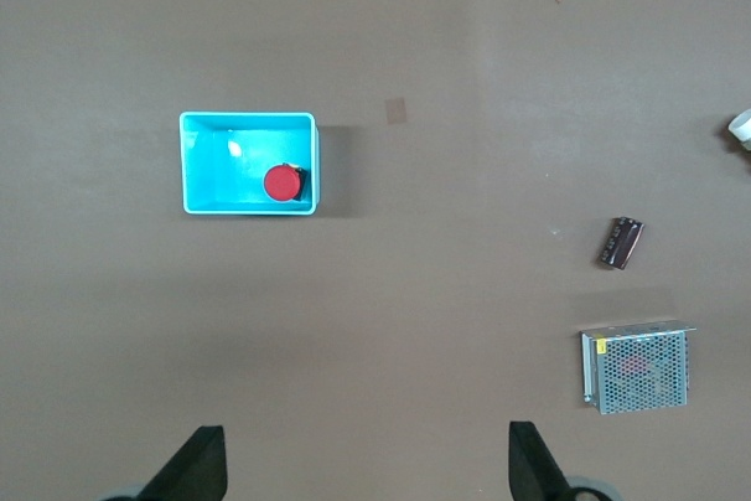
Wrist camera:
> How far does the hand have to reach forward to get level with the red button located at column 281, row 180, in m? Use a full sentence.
Along the gripper's pointing direction, the red button located at column 281, row 180 lies ahead of the fingertips by 0.356 m.
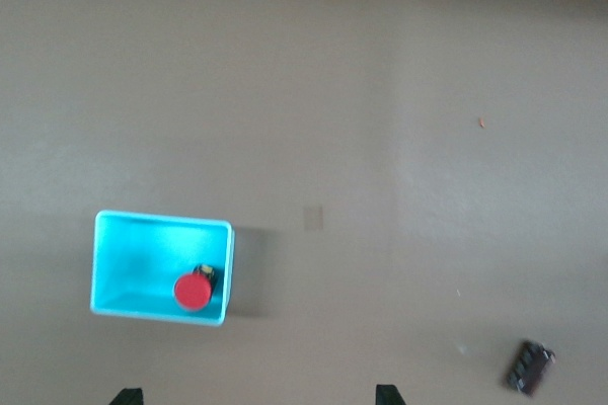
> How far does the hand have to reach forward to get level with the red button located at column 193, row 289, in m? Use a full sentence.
Along the gripper's pointing direction, the red button located at column 193, row 289 lies ahead of the fingertips by 0.241 m.
